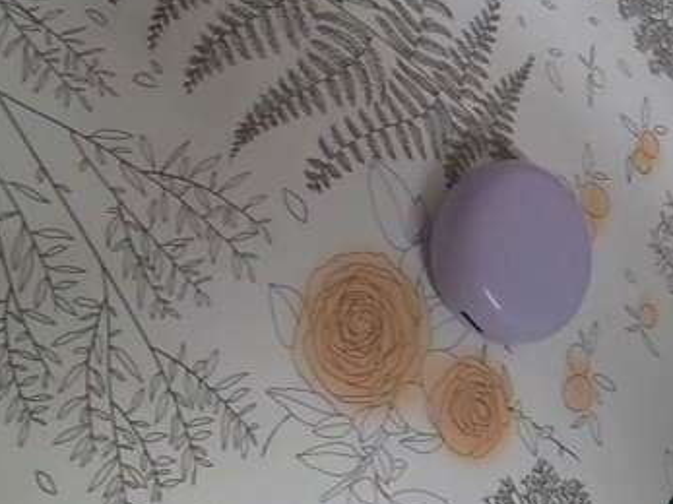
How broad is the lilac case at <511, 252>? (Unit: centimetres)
Roughly 4.9 cm.
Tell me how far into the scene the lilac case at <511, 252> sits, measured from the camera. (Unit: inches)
7.5 in or so.
